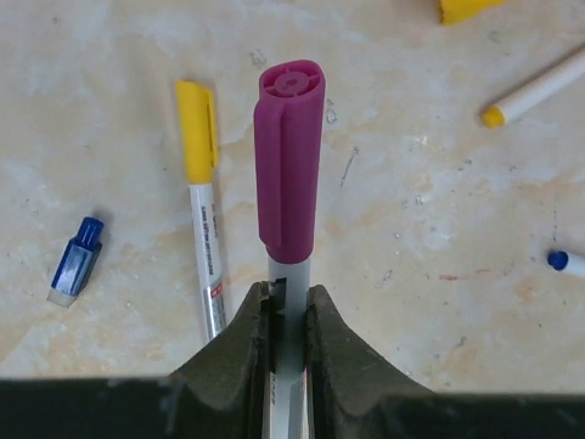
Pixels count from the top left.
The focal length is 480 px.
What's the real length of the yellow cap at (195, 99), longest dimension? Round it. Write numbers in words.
Four centimetres.

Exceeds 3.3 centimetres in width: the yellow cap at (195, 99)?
No.

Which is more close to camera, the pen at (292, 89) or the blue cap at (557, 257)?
The pen.

